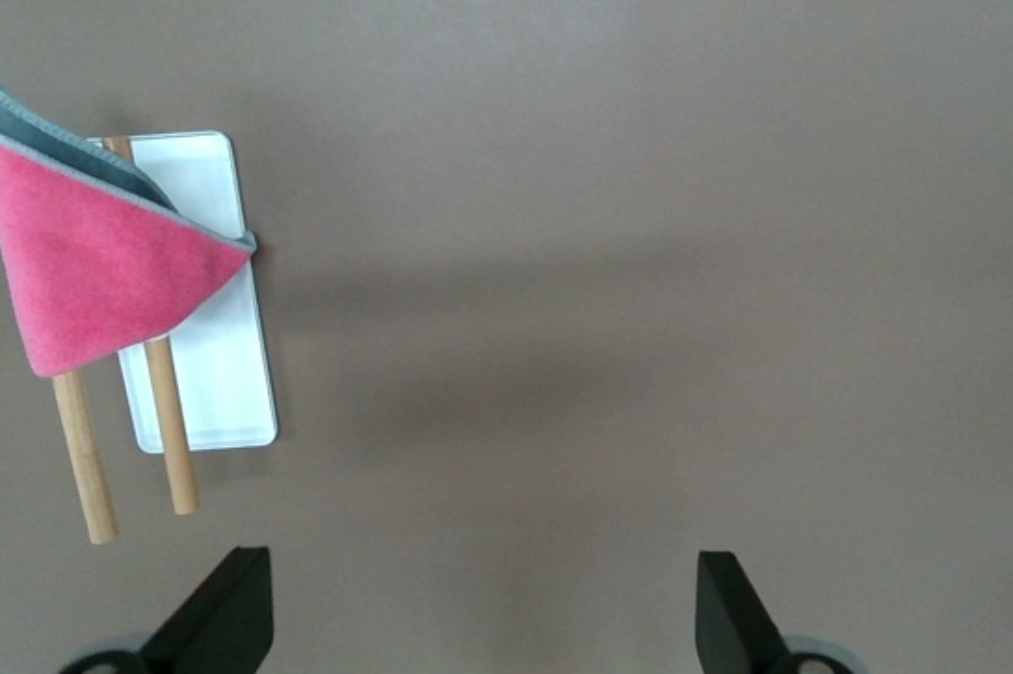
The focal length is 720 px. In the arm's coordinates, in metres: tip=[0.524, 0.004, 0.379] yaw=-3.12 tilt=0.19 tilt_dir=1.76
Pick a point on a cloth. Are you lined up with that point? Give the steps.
Cloth: pixel (108, 266)
Where the gripper would land: (501, 237)
Gap right in the picture ≈ -0.217 m
Gap up in the picture ≈ 0.016 m, ignoring height (the point only appears below the landing spot because of the viewpoint)
Picture right, in the arm's axes = (cos(yaw), sin(yaw)) = (cos(-3.12), sin(-3.12)) = (-1.000, -0.022)
Picture up, in the arm's axes = (-sin(yaw), cos(yaw)) = (0.022, -1.000)
Move = gap right × picture right + gap up × picture up = -0.217 × (-1.000, -0.022) + 0.016 × (0.022, -1.000) = (0.217, -0.011) m
New position = tip + move = (0.524, 0.004) + (0.217, -0.011) = (0.741, -0.007) m
Length of the move = √(0.217² + (-0.011)²) = 0.217 m
Lined up (within 0.02 m)? 0.217 ≥ 0.02, so no
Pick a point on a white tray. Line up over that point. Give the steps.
White tray: pixel (220, 357)
Where the gripper would land: (501, 237)
Gap right in the picture ≈ -0.215 m
Gap up in the picture ≈ -0.083 m
Picture right, in the arm's axes = (cos(yaw), sin(yaw)) = (cos(-3.12), sin(-3.12)) = (-1.000, -0.022)
Picture up, in the arm's axes = (-sin(yaw), cos(yaw)) = (0.022, -1.000)
Move = gap right × picture right + gap up × picture up = -0.215 × (-1.000, -0.022) + (-0.083) × (0.022, -1.000) = (0.213, 0.088) m
New position = tip + move = (0.524, 0.004) + (0.213, 0.088) = (0.737, 0.092) m
Length of the move = √(0.213² + 0.088²) = 0.230 m
Already lined up (within 0.02 m)? 0.230 ≥ 0.02, so no
